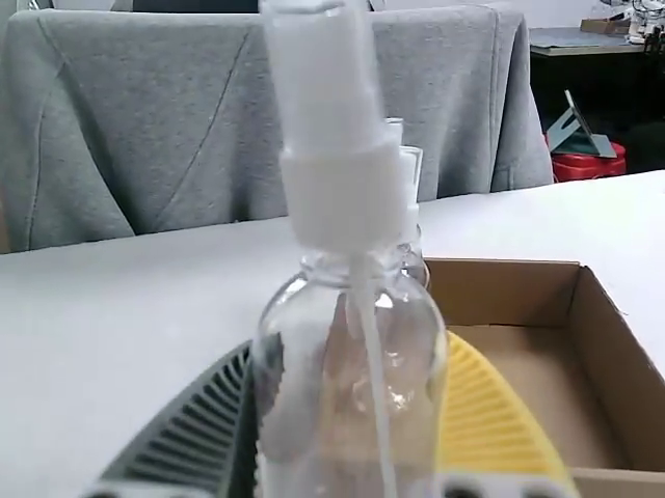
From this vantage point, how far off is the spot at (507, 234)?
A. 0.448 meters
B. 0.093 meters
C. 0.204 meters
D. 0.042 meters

A.

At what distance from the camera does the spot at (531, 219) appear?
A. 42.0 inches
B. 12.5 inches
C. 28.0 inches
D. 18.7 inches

D.

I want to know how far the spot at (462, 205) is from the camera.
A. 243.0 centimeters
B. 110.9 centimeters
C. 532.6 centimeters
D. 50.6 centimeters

D.

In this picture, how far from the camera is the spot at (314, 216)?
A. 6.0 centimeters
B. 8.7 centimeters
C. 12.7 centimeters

B.

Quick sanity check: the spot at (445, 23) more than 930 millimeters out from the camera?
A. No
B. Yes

A.

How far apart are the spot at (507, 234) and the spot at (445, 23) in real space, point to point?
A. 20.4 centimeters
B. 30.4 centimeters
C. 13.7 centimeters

A.

